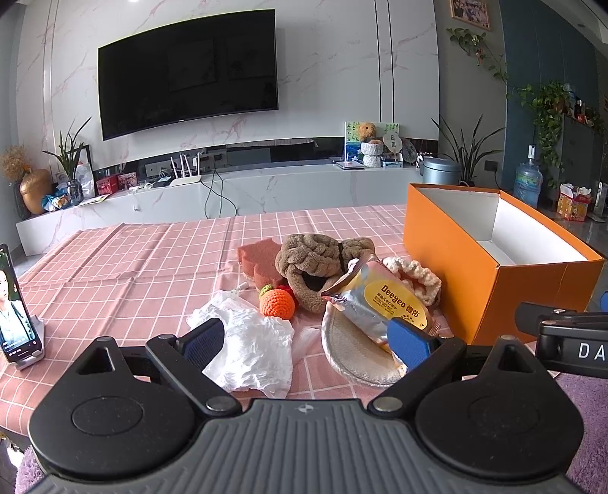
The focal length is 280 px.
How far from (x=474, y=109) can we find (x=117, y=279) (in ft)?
8.022

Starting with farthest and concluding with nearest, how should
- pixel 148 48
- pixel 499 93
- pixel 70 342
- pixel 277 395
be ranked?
pixel 499 93 > pixel 148 48 > pixel 70 342 > pixel 277 395

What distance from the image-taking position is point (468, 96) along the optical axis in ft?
5.580

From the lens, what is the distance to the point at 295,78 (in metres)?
1.548

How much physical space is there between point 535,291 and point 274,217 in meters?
0.554

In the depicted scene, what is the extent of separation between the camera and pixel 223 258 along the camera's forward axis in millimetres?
487

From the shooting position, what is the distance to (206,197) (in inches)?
62.21

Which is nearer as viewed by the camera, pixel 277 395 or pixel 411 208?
pixel 277 395

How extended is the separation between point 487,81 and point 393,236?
2.190 meters

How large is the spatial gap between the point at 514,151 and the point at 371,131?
58.08 inches

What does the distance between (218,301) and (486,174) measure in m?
2.459

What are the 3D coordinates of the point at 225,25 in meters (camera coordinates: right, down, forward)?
(-0.492, -1.382, 1.236)

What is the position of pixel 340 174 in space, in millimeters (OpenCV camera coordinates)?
(201, -478, 1629)

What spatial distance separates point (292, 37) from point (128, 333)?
6.089 ft

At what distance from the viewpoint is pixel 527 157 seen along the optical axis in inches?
76.30

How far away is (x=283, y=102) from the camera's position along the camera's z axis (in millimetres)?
1615

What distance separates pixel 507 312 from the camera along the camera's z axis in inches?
9.26

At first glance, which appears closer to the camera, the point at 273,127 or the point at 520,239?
the point at 520,239

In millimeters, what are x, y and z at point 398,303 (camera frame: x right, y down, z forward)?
(89, 48, 266)

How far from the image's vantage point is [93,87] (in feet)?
4.274

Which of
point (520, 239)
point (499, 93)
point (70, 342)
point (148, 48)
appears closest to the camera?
point (70, 342)

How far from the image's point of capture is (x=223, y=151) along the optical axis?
1.709 meters
